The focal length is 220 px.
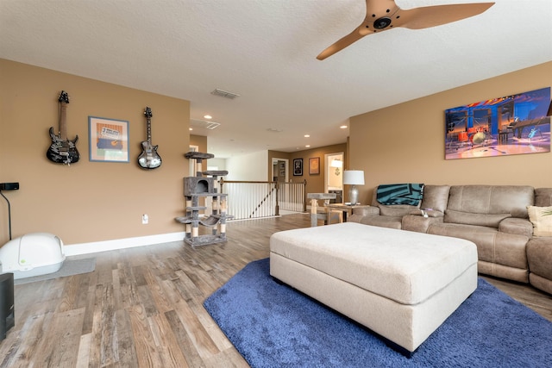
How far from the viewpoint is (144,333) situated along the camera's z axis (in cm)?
143

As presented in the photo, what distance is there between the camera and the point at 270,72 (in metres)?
2.95

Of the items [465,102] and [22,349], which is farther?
[465,102]

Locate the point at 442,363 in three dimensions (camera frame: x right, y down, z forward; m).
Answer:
(0.86, 0.93, 1.16)

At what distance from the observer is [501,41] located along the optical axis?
7.52ft

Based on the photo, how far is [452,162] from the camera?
341cm

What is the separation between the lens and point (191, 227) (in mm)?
3654

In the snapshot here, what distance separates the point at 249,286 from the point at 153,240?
2.33m

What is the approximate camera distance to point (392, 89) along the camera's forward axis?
344cm

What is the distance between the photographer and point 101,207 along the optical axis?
3.23m

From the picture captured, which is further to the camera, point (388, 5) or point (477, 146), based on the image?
point (477, 146)

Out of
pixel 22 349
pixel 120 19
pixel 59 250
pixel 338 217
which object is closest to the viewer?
pixel 22 349

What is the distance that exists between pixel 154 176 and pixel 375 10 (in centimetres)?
357

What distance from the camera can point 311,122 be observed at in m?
5.34

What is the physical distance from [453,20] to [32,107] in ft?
14.5

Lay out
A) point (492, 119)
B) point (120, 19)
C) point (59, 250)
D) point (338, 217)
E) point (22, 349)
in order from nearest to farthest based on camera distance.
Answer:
point (22, 349) → point (120, 19) → point (59, 250) → point (492, 119) → point (338, 217)

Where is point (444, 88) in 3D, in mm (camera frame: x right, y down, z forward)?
(2554, -1450, 3387)

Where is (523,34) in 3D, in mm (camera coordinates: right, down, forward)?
(2424, -1458, 2186)

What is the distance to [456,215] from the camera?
2.91m

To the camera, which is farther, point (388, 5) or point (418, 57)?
point (418, 57)

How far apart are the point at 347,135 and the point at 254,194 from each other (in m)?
3.34

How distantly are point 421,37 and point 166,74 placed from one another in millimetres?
3021

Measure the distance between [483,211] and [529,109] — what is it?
4.46ft
